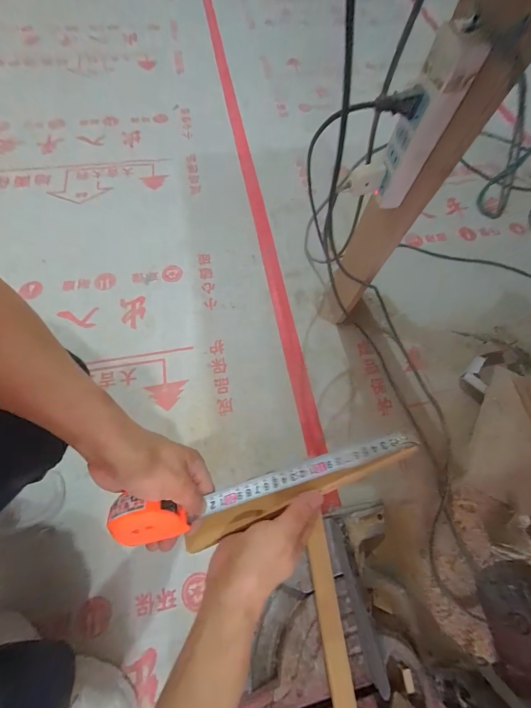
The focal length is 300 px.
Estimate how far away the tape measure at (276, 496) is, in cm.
30.4
